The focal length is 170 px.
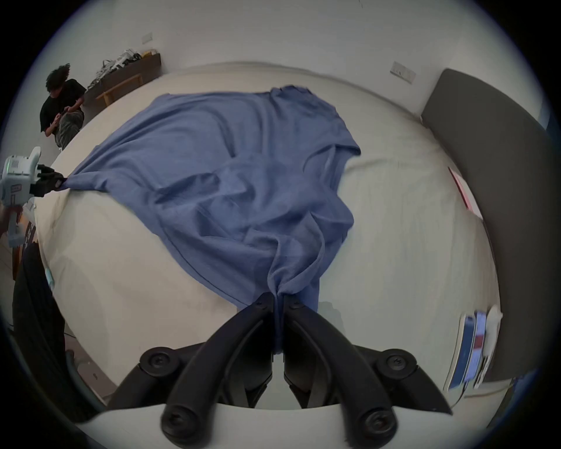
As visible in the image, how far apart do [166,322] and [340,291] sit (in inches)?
7.00

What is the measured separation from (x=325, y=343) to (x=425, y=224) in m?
0.28

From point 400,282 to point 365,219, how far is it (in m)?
0.09

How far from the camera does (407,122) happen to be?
0.48m

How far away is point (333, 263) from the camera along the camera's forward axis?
0.545 feet

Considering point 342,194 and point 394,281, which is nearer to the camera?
point 394,281

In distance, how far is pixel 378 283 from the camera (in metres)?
0.16

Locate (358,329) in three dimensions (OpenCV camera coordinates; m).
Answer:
(0.078, 0.105, 0.134)

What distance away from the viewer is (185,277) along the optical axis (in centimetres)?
14.0

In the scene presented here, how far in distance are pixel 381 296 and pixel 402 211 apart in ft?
0.47

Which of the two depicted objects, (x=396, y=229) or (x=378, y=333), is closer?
(x=378, y=333)

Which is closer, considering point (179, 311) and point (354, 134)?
point (179, 311)

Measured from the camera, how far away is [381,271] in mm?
164

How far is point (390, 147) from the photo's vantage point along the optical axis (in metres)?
0.31

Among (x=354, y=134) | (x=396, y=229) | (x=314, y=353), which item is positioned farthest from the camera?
(x=354, y=134)

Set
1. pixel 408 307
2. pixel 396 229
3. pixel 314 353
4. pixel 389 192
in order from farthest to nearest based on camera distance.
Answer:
pixel 389 192
pixel 396 229
pixel 408 307
pixel 314 353

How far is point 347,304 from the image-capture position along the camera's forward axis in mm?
146

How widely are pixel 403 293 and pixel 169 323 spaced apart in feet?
0.85

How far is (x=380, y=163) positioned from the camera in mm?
265

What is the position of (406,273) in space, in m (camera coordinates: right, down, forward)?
(0.159, 0.061, 0.165)

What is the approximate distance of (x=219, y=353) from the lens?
0.05 metres

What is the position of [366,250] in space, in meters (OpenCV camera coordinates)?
(0.100, 0.030, 0.175)

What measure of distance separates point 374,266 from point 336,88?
75.1 cm
